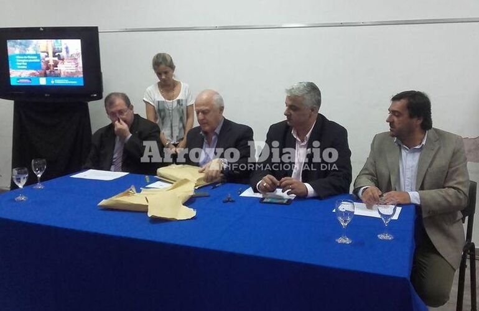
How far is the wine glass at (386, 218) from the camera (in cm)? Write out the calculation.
Edge pixels: (387, 204), (383, 240)
Actual span: about 13.2 cm
Span in pixels = sqrt((387 - 383)^2 + (240 - 204)^2) = 36 px
Focal length: about 410 px
Depth = focal length * actual span / span in pixels = 410 * 13.2 / 36 = 150.3 cm
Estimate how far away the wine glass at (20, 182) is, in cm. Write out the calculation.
Edge pixels: (20, 167), (20, 201)
Actual span: about 17.1 cm
Span in pixels = 201 - 167 = 34 px
Depth = focal length * actual span / span in pixels = 410 * 17.1 / 34 = 206.2 cm
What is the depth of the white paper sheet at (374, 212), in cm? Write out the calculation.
Edge pixels: (354, 208), (400, 213)
Actual span: about 19.5 cm
Span in pixels = sqrt((400 - 354)^2 + (213 - 208)^2) = 46 px
Depth = focal length * actual span / span in pixels = 410 * 19.5 / 46 = 173.8 cm
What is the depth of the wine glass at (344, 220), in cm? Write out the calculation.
Edge pixels: (344, 200), (344, 244)
Actual span: about 15.7 cm
Span in pixels = 244 - 200 = 44 px
Depth = focal length * actual span / span in pixels = 410 * 15.7 / 44 = 146.3 cm
